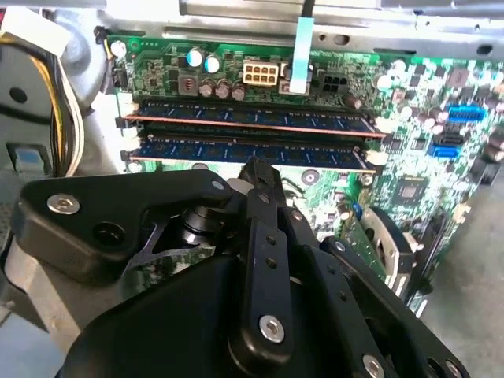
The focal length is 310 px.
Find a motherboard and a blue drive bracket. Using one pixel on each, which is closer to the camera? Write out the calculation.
Motherboard: at (392, 133), depth ≈ 17.9 cm
Blue drive bracket: at (305, 24), depth ≈ 15.4 cm
Comparison: 15.4 < 17.9
Answer: blue drive bracket
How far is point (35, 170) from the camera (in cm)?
21.9
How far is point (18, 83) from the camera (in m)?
0.19
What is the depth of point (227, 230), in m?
0.11
